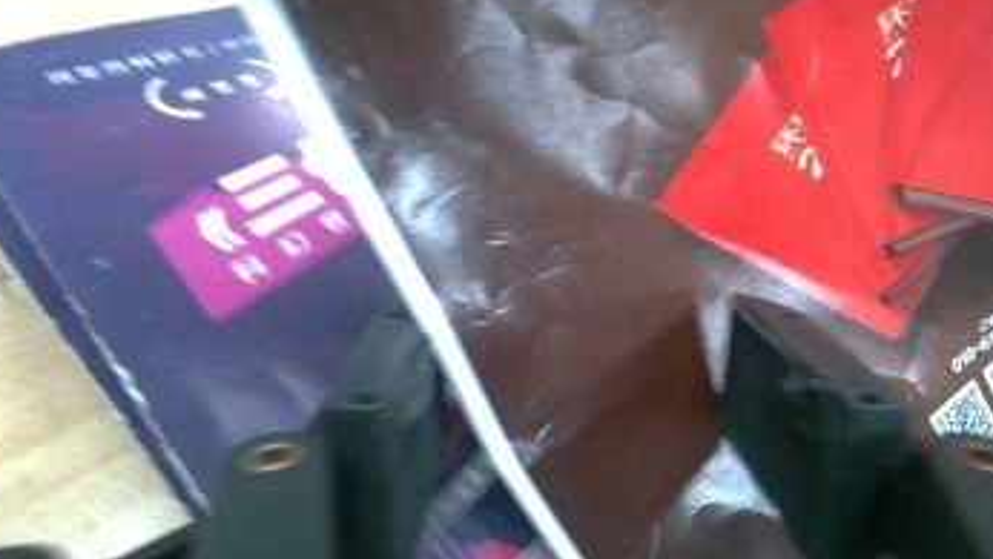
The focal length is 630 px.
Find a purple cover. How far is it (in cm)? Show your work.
Pixel: (179, 210)
Endpoints: (61, 289), (308, 149)
Size in the image = sqrt((308 - 61)^2 + (289 - 149)^2) = 284 px
True size ≈ 5.3 cm
Distance = focal length * true size / size in the image = 630 * 5.3 / 284 = 11.8 cm
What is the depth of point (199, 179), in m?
0.123
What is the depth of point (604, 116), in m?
0.097
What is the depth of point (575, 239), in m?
0.097
